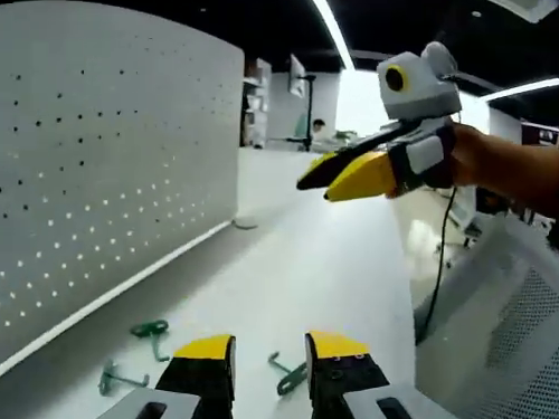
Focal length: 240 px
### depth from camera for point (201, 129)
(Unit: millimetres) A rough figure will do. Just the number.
357

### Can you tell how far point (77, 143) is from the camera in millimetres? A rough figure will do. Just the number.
173

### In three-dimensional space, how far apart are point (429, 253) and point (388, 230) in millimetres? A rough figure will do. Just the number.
2057

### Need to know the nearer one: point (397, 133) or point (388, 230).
point (397, 133)

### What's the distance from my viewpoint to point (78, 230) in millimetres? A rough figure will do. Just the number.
192

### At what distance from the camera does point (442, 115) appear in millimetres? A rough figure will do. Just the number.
156

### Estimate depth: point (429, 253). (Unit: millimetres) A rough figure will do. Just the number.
2065

